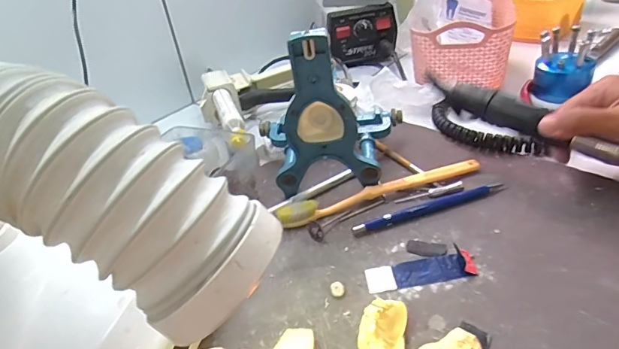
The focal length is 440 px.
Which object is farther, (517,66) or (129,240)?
(517,66)

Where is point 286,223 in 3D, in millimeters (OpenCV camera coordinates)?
(-19, 40, 361)

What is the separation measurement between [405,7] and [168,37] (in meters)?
0.42

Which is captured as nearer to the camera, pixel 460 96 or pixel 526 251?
pixel 526 251

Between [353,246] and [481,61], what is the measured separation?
0.965 feet

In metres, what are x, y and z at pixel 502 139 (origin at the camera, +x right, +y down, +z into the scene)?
(0.184, -0.033, 0.417)

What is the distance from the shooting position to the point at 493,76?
51.3 cm

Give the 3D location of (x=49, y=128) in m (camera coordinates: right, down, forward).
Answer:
(-0.086, -0.015, 0.144)

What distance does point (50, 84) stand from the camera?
6.14 inches

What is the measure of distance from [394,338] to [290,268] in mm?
100

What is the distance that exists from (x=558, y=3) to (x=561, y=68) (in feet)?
0.80

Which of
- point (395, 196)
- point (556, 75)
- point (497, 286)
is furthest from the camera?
point (556, 75)

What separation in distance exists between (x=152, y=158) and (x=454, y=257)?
0.23 meters

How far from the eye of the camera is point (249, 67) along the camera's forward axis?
94.9 cm

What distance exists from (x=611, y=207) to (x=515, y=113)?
0.10 meters

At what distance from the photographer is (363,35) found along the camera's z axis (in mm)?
648

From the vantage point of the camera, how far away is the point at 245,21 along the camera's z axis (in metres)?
0.86

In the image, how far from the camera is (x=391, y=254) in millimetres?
326

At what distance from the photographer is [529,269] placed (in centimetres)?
30.0

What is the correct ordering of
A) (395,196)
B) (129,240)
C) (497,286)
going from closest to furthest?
(129,240), (497,286), (395,196)

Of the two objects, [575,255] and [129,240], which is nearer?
[129,240]

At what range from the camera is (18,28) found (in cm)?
68.0

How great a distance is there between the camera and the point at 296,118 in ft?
1.16
